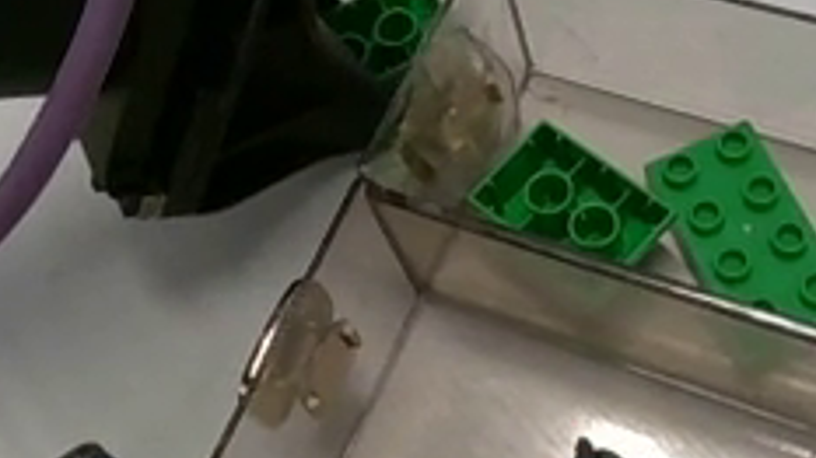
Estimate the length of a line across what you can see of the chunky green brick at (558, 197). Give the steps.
True span ~ 4.6 cm
Edges: (504, 159), (644, 258)
Span in pixels = sqrt((644 - 504)**2 + (258 - 159)**2) = 171 px
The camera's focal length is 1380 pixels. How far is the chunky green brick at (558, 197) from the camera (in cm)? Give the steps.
Depth = focal length * true span / span in pixels = 1380 * 4.6 / 171 = 37.1 cm
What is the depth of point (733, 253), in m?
0.360
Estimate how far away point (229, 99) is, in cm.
33.1
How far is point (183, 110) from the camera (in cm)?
33.5
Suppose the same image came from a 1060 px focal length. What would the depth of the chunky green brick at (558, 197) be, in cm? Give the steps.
Depth = focal length * true span / span in pixels = 1060 * 4.6 / 171 = 28.5 cm
